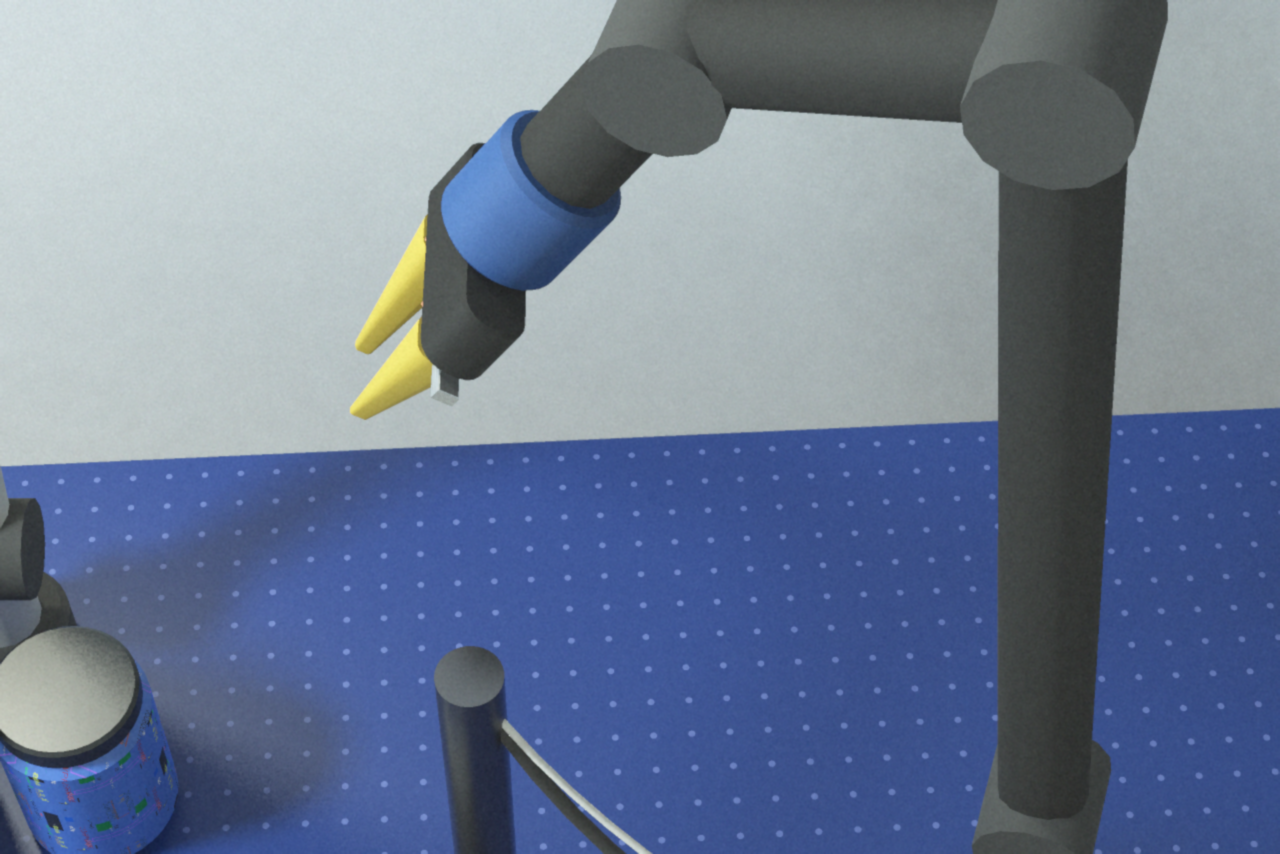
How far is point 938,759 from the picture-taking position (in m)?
1.277

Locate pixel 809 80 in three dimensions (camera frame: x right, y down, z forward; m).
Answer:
(0.055, -0.112, 0.765)

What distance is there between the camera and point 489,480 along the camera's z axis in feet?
4.533

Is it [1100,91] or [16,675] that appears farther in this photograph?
[16,675]

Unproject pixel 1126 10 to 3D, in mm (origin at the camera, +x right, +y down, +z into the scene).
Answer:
(144, -123, 698)

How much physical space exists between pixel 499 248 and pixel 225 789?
1.633 ft

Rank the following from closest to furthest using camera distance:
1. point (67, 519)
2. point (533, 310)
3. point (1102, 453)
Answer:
point (1102, 453)
point (67, 519)
point (533, 310)

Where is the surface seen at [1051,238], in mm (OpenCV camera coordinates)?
(130, -60, 749)

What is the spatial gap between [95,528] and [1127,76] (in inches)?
32.51

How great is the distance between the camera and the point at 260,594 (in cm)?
133.3

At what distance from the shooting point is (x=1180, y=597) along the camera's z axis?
134.0 centimetres

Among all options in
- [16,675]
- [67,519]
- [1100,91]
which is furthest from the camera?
[67,519]

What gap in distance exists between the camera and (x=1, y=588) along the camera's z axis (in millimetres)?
1212

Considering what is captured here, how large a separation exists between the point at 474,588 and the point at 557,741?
0.109m

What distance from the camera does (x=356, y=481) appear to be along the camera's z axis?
4.528 ft

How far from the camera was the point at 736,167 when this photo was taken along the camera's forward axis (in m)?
1.671

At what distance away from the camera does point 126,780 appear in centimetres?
117.8

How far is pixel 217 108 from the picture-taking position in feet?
5.217

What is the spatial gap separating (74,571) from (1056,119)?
0.802 meters

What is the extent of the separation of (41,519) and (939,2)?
68.2cm

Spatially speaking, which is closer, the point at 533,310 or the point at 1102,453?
the point at 1102,453

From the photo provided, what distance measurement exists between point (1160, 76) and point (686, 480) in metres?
0.492

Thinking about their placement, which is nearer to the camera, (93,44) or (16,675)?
(16,675)
